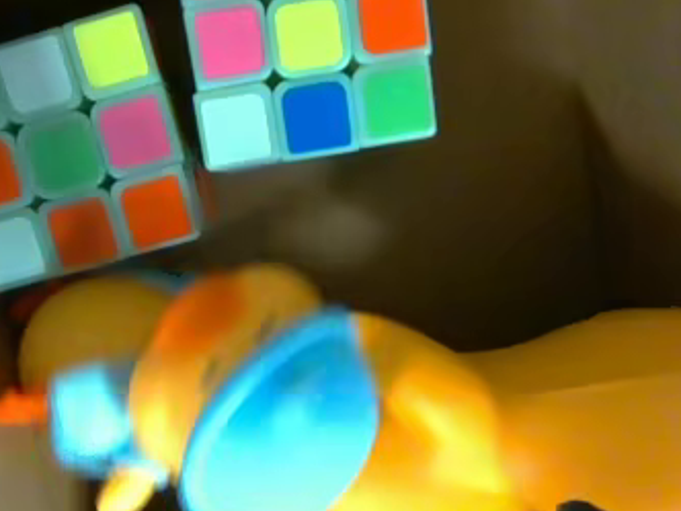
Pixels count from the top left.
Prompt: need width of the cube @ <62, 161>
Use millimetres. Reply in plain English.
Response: In reality, the cube @ <62, 161> is 18mm wide.

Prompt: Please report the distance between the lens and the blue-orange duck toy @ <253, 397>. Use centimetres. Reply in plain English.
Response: Relative to the camera, the blue-orange duck toy @ <253, 397> sits at a depth of 13.8cm.

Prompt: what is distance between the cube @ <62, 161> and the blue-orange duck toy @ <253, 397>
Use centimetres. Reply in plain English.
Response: A string stretched from the cube @ <62, 161> to the blue-orange duck toy @ <253, 397> would measure 7.4cm.

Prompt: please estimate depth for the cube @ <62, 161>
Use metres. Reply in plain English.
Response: The cube @ <62, 161> sits 0.160m from the camera.

